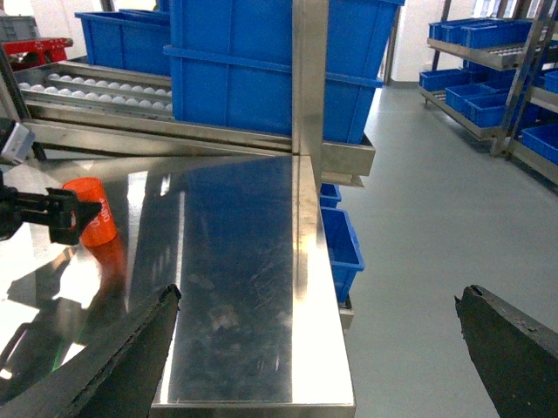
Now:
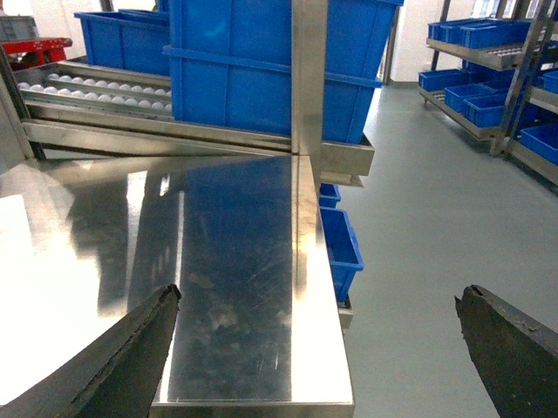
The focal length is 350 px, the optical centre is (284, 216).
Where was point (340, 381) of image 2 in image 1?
[341, 382]
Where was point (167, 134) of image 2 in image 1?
[168, 134]
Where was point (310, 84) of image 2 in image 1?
[311, 84]
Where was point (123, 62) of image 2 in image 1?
[124, 62]
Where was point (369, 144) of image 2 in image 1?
[370, 144]
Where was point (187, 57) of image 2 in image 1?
[187, 56]
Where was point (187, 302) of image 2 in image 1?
[187, 302]
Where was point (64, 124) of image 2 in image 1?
[65, 124]
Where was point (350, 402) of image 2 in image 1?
[351, 404]
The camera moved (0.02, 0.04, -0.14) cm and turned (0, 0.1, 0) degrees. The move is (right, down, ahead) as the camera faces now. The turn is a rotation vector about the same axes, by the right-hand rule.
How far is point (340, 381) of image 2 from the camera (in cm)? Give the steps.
Same point in image 1: (341, 382)
Lens distortion: small
Corrected for the turn = (341, 382) rotated by (0, -0.1, 0) degrees = (340, 382)
Disparity in y = 382 - 381 = 1 px, too small to triangulate
Estimated depth ≈ 29.7 cm
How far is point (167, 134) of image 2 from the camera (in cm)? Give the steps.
Same point in image 1: (168, 134)
Lens distortion: small
Corrected for the turn = (168, 134) rotated by (0, -0.1, 0) degrees = (167, 134)
Disparity in x = 167 - 167 = 0 px, too small to triangulate
Estimated depth ≈ 78.2 cm
